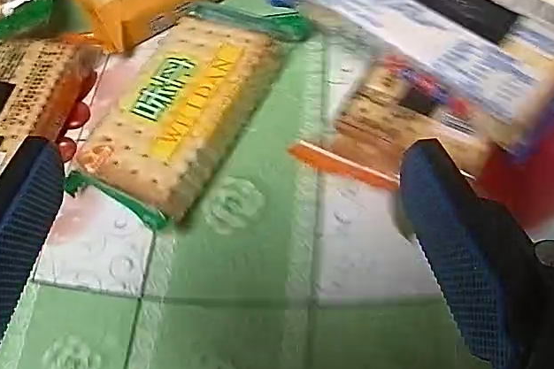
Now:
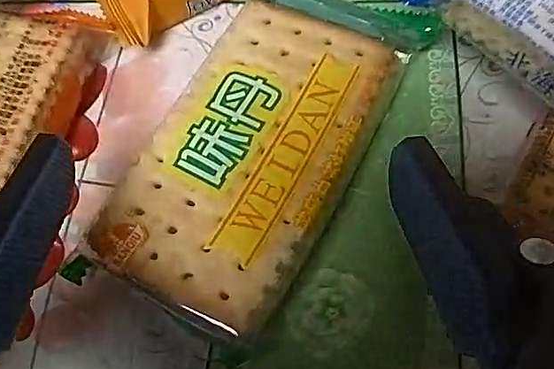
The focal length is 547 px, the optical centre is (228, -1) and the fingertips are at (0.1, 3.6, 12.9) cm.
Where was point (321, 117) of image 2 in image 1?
[220, 77]
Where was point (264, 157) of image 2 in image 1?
[183, 102]
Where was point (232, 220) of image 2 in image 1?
[161, 137]
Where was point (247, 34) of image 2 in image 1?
[179, 36]
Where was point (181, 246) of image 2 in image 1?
[131, 155]
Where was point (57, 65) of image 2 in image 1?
[63, 66]
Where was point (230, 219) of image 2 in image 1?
[160, 137]
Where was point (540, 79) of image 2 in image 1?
[355, 40]
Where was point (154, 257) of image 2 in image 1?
[115, 163]
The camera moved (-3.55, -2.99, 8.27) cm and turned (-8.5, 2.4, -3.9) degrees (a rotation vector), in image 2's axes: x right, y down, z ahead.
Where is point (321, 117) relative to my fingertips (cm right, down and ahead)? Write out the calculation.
In image 1: (220, 77)
Lens distortion: small
With the camera's turn undone = (220, 77) rotated by (8.5, -2.4, 3.9) degrees = (195, -6)
Shift in x = 195 - 321 = -126 px
Pixels from centre = 195 - 228 = -33 px
Depth = (focal length · move right - pixels from centre · move ahead) / shift = (547 · (-3.55) - (-33) · 8.27) / (-126) = (-1941.85 - (-272.91)) / (-126) = -1668.94 / (-126) = 13.2 cm
Right of the camera = (x - centre x) · depth / focal length = (321 - 228) · 13.2 / 547 = 2.2 cm
Down from the camera = (y - centre y) · depth / focal length = (117 - (-1)) · 13.2 / 547 = 2.8 cm
Offset = (right, down, depth) - fingertips = (2.2, 2.8, 13.2) - (0.1, 3.6, 12.9) = (2.1, -0.8, 0.3) cm
Would the fingertips close on that exact spot? maybe
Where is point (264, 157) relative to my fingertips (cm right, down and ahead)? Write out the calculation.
In image 1: (183, 102)
Lens distortion: small
With the camera's turn undone = (183, 102) rotated by (8.5, -2.4, 3.9) degrees = (157, 16)
Shift in y = 16 - 157 = -141 px
Pixels from centre = 16 - (-1) = 17 px
Depth = (focal length · move down - pixels from centre · move ahead) / shift = (547 · (-2.99) - 17 · 8.27) / (-141) = (-1635.53 - 140.59) / (-141) = -1776.12 / (-141) = 12.6 cm
Right of the camera ≈ 0.8 cm
Down from the camera ≈ 3.8 cm
Offset = (right, down, depth) - fingertips = (0.8, 3.8, 12.6) - (0.1, 3.6, 12.9) = (0.7, 0.2, -0.3) cm
Would the fingertips close on that exact spot? yes
